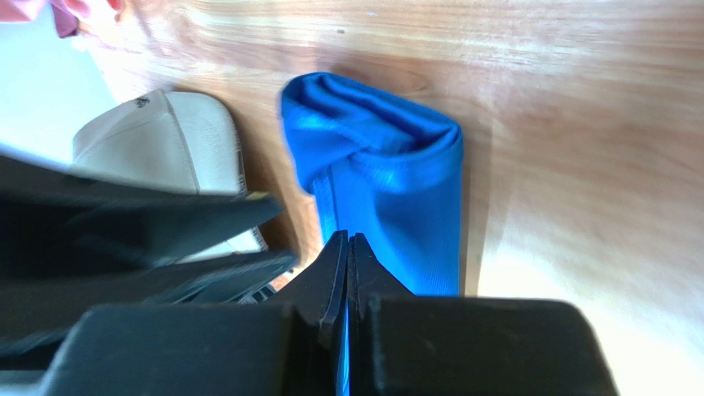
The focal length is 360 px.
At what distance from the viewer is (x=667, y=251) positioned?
9.0 centimetres

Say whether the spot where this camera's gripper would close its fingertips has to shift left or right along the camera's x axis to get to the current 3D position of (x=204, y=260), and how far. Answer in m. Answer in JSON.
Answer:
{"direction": "left", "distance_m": 0.058}

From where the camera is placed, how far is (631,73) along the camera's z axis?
0.078 meters

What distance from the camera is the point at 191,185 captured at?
0.935 ft

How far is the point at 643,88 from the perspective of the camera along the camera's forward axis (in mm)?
78

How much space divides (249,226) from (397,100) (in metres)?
0.099

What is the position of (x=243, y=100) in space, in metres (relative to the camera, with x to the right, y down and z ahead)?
(-0.067, -0.062, 0.229)

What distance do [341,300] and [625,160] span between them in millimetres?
78

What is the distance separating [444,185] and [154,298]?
11.0 centimetres

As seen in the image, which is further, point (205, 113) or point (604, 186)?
point (205, 113)

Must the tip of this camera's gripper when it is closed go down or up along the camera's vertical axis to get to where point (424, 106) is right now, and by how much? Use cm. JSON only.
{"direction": "up", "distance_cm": 4.8}

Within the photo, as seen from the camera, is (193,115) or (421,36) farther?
(193,115)

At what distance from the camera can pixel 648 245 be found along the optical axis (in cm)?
9.3

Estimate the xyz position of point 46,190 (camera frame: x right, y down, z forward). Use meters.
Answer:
(-0.111, -0.003, 0.129)

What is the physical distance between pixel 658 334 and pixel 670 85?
0.073 metres

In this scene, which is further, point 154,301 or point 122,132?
point 122,132

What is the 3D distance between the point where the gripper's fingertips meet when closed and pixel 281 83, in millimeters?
91

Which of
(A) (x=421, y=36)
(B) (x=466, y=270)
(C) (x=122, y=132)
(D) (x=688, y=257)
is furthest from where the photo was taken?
(C) (x=122, y=132)

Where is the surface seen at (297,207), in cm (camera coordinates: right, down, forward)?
(-3.5, 0.7, 24.8)

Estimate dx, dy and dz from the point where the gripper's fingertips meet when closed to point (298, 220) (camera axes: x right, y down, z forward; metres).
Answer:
(-0.035, 0.000, 0.110)

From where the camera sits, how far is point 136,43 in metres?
0.337

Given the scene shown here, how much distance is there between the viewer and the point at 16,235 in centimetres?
13.1

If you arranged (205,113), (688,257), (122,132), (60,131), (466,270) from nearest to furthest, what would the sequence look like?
(688,257) < (466,270) < (205,113) < (122,132) < (60,131)

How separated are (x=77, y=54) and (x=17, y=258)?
1.853ft

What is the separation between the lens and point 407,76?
0.404 feet

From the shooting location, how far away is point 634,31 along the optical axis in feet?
0.244

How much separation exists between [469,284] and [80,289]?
147 millimetres
